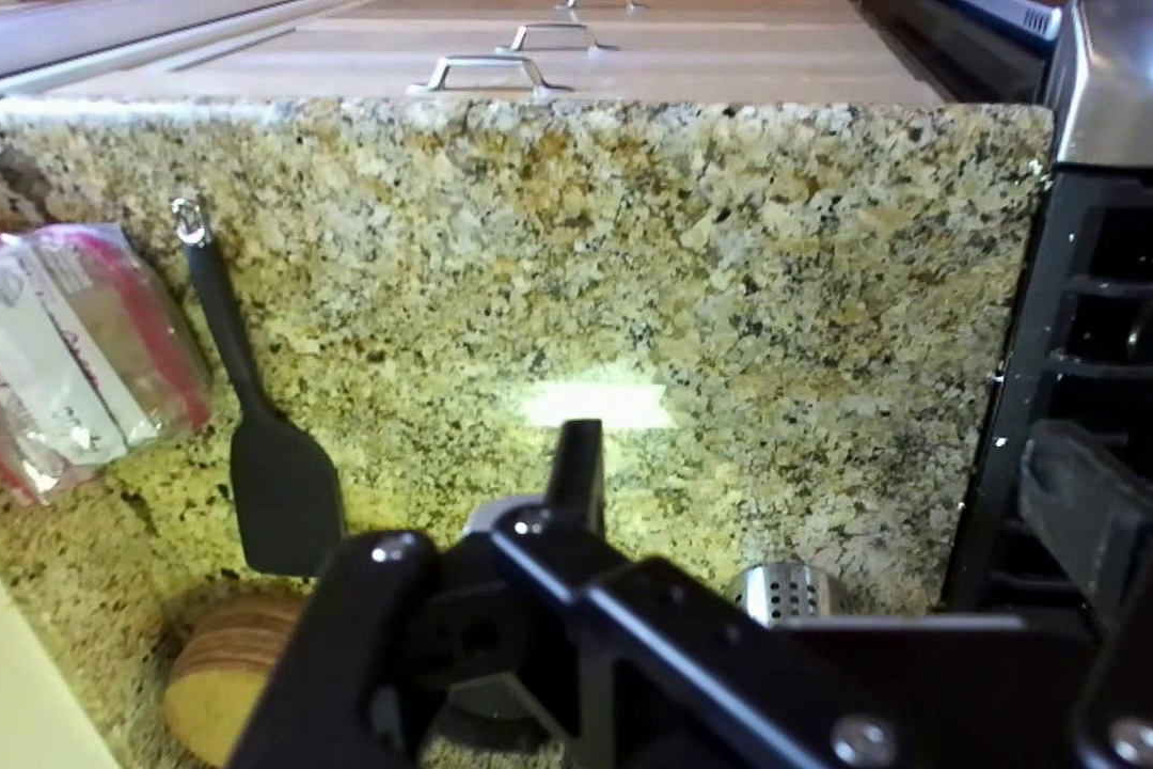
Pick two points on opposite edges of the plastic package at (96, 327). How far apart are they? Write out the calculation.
Physical span ≈ 18.4 cm
Edge pixels: (96, 224), (96, 471)
Span in the image = 471 − 224 = 247 px
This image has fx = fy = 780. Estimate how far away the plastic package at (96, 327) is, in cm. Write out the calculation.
Depth = focal length × physical span / span in the image = 780 × 18.4 / 247 = 58.1 cm
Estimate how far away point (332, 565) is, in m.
0.105
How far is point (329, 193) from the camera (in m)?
0.542
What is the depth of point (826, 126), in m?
0.495
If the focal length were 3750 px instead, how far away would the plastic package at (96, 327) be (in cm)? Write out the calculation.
Depth = focal length × physical span / span in the image = 3750 × 18.4 / 247 = 279.4 cm
